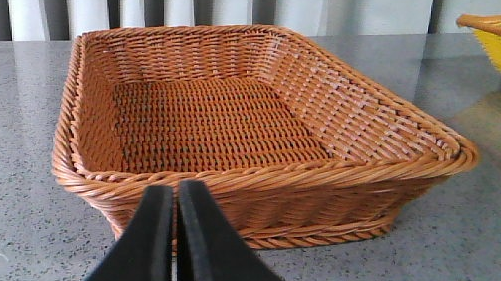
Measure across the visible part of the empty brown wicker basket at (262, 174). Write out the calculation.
Physical span ≈ 24.6 cm
Edge pixels: (58, 121), (479, 154)
Apparent span = √((479 − 58)² + (154 − 121)²) = 422 px
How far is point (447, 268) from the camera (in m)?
0.28
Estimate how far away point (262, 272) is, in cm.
7.5
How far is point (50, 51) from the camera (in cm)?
69.5
